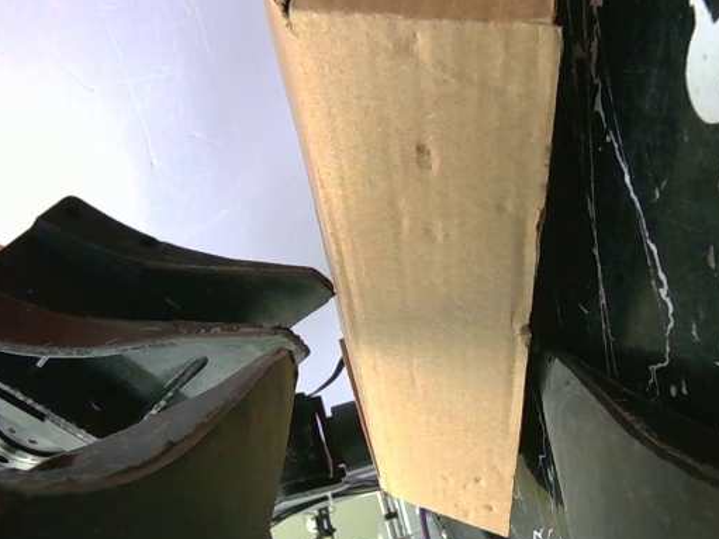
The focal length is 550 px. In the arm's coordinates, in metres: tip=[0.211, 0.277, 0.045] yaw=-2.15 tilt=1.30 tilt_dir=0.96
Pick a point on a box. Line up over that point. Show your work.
Box: at (418, 55)
Spot straight below the gripper: (437, 362)
Offset right in the image ≈ -0.005 m
Offset up in the image ≈ 0.082 m
Image right, in the arm's axes = (cos(yaw), sin(yaw)) = (cos(-2.15), sin(-2.15)) = (-0.547, -0.837)
Image up, in the arm's axes = (-sin(yaw), cos(yaw)) = (0.837, -0.547)
Move = offset right * image right + offset up * image up = -0.005 * (-0.547, -0.837) + 0.082 * (0.837, -0.547) = (0.071, -0.041) m
Target = tip + move = (0.211, 0.277) + (0.071, -0.041) = (0.282, 0.236) m
Length of the move = sqrt(0.071^2 + (-0.041)^2) = 0.082 m
Already lined up (within 0.02 m)? 0.082 >= 0.02, so no
